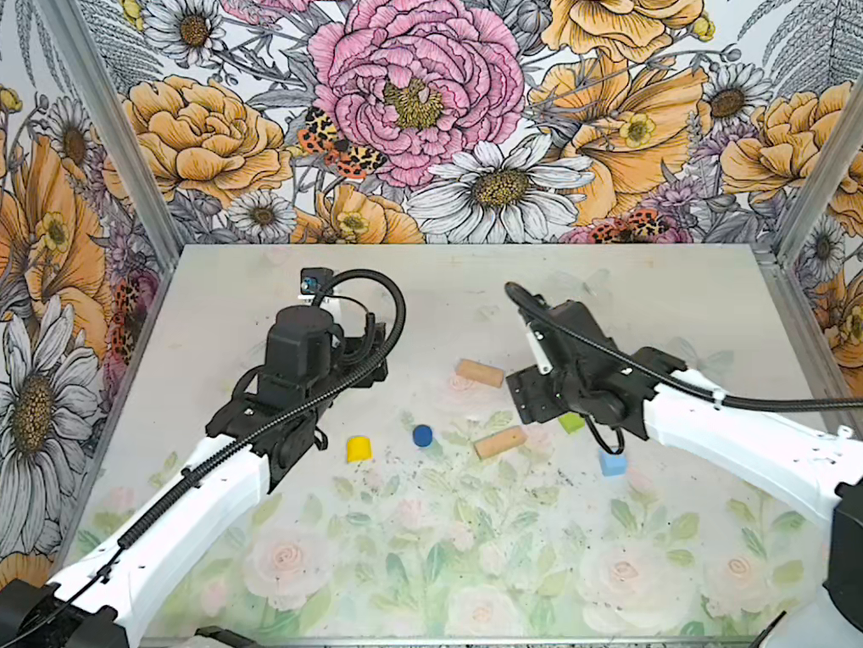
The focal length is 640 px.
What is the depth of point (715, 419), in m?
0.552
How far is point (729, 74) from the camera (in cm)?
100.6
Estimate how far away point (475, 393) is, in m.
1.031
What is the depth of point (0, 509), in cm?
79.1
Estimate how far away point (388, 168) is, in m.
1.123
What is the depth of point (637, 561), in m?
0.865
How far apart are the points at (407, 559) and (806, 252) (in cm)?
93.8
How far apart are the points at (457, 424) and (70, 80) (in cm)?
76.3
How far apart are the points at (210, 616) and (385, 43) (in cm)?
82.3
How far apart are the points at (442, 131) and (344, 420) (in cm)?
49.7
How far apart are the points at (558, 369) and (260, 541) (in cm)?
48.6
